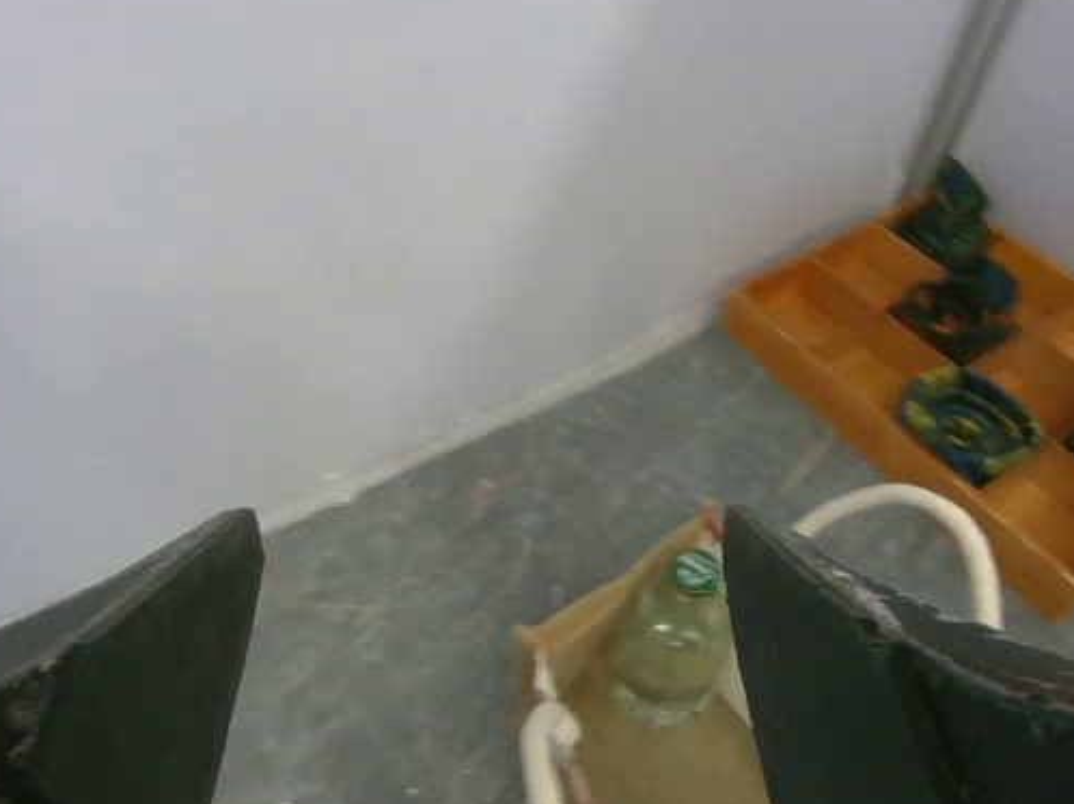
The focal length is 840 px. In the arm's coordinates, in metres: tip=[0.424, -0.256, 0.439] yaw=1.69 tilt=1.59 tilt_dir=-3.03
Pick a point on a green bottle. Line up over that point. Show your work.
Green bottle: at (671, 634)
Where the gripper would land: below the picture
Gap right in the picture ~ 0.083 m
Gap up in the picture ~ 0.119 m
Picture right, in the arm's axes = (cos(yaw), sin(yaw)) = (cos(1.69), sin(1.69)) = (-0.119, 0.993)
Picture up, in the arm's axes = (-sin(yaw), cos(yaw)) = (-0.993, -0.119)
Move = gap right * picture right + gap up * picture up = 0.083 * (-0.119, 0.993) + 0.119 * (-0.993, -0.119) = (-0.128, 0.068) m
New position = tip + move = (0.424, -0.256) + (-0.128, 0.068) = (0.296, -0.188) m
Length of the move = sqrt((-0.128)**2 + 0.068**2) = 0.145 m
Lined up already (within 0.02 m)? 0.145 >= 0.02, so no
